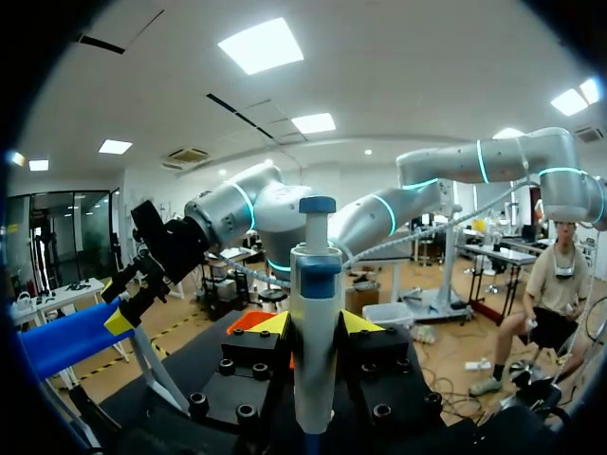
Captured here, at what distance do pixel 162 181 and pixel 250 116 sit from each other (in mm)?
3373

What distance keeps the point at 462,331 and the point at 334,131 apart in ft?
11.51

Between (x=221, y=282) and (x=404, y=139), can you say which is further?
(x=404, y=139)

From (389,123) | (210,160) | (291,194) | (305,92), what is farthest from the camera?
(210,160)

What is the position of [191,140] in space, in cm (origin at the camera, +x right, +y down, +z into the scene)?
(-214.2, -169.1, 277.1)

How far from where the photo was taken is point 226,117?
2.28m

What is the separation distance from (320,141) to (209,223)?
3760 millimetres

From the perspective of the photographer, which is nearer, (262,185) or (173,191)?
(262,185)

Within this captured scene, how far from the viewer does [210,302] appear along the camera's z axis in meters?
2.24

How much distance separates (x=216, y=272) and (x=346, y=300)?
6.253 ft

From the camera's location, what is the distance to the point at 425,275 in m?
3.29

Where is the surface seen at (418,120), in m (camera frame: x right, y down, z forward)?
(1.681, -1.849, 2.496)

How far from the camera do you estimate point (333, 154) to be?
4.31m

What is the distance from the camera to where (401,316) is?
64.87 inches

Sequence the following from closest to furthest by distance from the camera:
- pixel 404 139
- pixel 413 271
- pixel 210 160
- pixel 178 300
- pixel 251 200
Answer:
pixel 251 200 → pixel 178 300 → pixel 404 139 → pixel 413 271 → pixel 210 160

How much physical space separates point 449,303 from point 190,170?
5.81 m

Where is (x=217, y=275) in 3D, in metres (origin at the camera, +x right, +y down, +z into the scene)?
(-1.425, 0.577, 2.739)

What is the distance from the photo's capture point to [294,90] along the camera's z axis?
1886 millimetres

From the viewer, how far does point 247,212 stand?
29.7 centimetres

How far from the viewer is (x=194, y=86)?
1.42 metres

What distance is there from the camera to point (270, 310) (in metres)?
2.36

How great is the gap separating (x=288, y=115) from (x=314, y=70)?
1.05 meters

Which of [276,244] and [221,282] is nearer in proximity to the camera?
[276,244]
